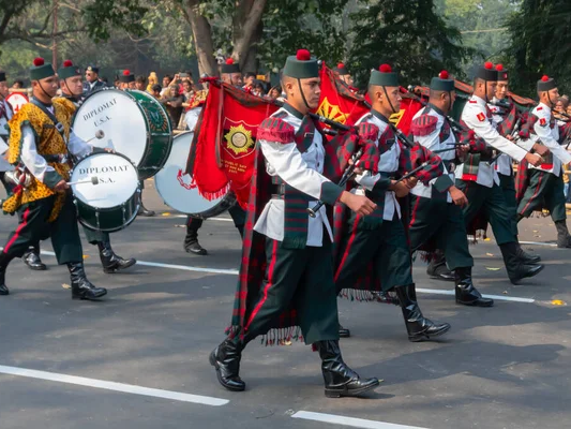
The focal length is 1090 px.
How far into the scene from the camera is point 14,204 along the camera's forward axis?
8529 mm

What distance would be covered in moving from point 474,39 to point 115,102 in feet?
235

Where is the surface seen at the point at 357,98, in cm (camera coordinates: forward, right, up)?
(812, 53, 86)

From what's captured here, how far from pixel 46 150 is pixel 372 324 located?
282 cm

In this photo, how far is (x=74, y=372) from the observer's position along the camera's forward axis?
6.55m

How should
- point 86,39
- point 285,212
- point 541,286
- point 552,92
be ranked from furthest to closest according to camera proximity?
point 86,39 > point 552,92 > point 541,286 > point 285,212

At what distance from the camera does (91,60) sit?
5781 centimetres

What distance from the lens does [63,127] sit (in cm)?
855

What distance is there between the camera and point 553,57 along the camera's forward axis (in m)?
20.6

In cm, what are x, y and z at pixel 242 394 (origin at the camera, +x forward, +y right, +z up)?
(615, -24, -101)

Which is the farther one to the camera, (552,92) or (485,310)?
(552,92)

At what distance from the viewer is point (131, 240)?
11.7 meters

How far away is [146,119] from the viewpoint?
32.8ft

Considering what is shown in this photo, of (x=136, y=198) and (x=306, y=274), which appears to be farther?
(x=136, y=198)

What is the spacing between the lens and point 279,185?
6.02 m

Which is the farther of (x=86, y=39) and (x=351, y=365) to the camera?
(x=86, y=39)

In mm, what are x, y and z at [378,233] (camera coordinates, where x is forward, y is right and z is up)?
(7307, 623, -125)

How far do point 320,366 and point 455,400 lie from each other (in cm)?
103

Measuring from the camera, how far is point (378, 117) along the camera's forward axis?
736 centimetres

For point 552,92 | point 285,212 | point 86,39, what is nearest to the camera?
point 285,212

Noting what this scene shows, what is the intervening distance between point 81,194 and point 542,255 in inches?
207

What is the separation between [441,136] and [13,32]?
27.2 meters

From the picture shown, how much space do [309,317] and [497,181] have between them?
4.11 meters
